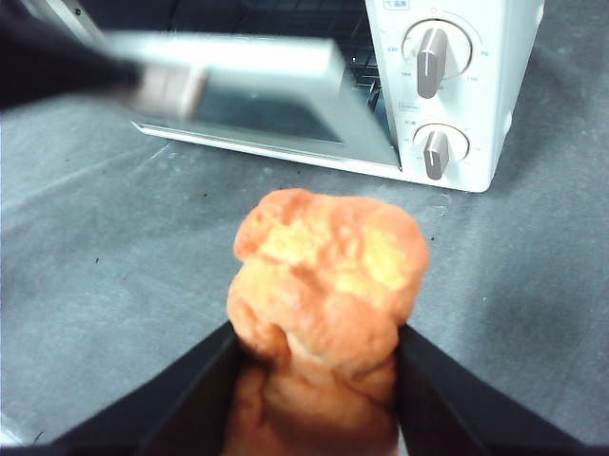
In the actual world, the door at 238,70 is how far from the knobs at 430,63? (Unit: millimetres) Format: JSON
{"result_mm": 114}
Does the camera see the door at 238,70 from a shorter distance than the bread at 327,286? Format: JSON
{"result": false}
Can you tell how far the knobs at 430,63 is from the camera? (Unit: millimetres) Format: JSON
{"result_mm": 219}
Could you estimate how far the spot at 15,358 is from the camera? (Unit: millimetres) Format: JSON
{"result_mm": 394}
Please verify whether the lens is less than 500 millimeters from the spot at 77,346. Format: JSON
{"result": true}
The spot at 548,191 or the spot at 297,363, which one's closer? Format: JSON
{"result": "spot at 297,363"}
